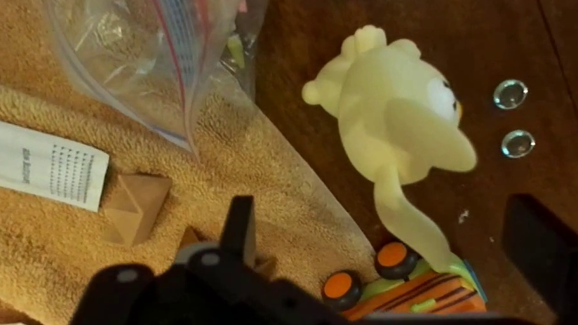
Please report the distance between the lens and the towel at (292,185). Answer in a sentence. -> The camera is separated from the towel at (292,185) by 0.276 m.
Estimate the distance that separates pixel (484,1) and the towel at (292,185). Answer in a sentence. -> The Euclidean distance from pixel (484,1) to the towel at (292,185) measures 0.145 m.
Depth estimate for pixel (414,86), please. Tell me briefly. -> The z-distance from the camera to pixel (414,86) is 0.176 m.
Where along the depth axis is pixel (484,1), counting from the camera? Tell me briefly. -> Judging by eye, pixel (484,1) is 0.241 m from the camera.
